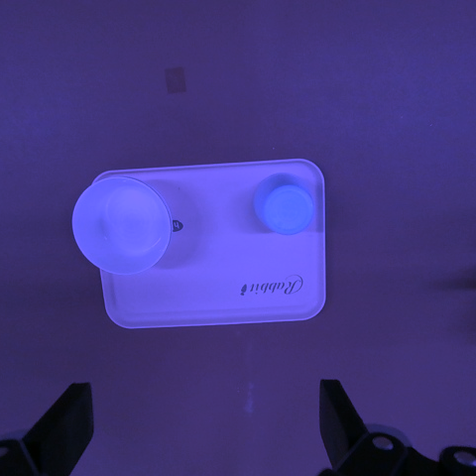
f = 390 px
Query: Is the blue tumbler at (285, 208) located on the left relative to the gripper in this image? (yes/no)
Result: no
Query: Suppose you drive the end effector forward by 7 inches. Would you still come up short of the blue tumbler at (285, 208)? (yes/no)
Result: yes
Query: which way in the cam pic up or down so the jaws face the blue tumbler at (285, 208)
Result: up
